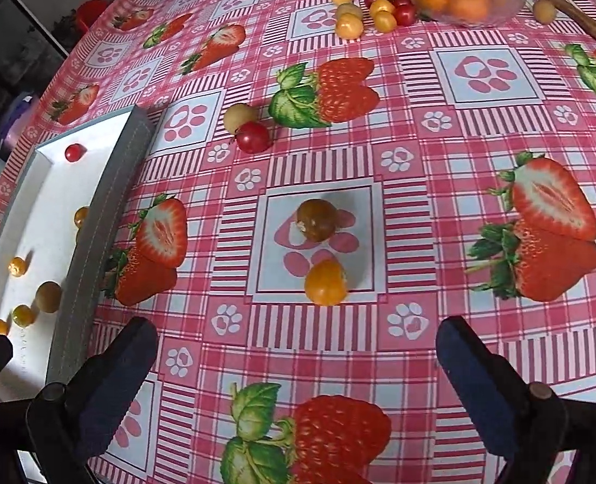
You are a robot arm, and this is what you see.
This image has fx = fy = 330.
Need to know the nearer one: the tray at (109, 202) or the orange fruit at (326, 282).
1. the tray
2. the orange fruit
2. the orange fruit
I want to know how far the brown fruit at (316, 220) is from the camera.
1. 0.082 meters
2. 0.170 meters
2. 0.170 meters
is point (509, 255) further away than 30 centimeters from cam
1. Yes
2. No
2. No
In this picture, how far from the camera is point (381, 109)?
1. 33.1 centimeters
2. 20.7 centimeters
2. 20.7 centimeters
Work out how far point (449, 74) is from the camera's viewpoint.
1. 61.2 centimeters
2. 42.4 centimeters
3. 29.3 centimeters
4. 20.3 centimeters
4. 20.3 centimeters
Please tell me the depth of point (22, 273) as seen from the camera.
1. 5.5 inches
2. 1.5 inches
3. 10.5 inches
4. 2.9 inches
3. 10.5 inches
